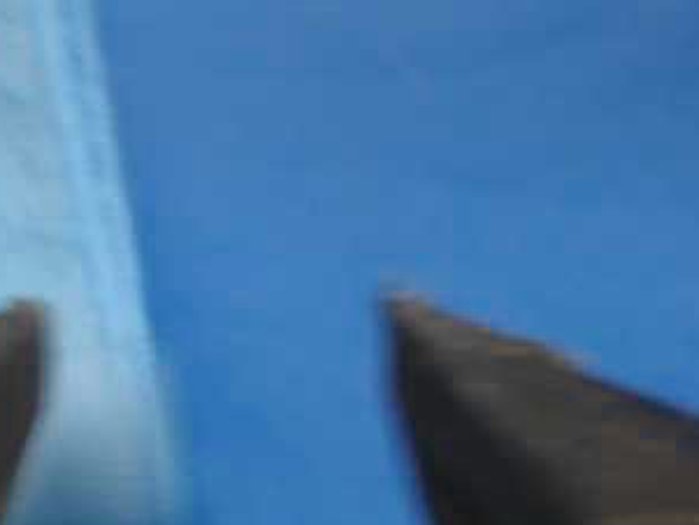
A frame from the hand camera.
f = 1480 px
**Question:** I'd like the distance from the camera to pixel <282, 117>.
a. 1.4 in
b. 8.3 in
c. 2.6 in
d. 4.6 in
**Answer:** b.

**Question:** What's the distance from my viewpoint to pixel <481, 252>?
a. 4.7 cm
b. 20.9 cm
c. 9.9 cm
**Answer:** b.

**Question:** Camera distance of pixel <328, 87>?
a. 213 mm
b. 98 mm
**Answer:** a.

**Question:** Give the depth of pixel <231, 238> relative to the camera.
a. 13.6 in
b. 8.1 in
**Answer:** b.

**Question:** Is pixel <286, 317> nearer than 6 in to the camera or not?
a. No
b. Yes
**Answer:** a.

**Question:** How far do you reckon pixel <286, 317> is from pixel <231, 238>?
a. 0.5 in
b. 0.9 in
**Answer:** a.

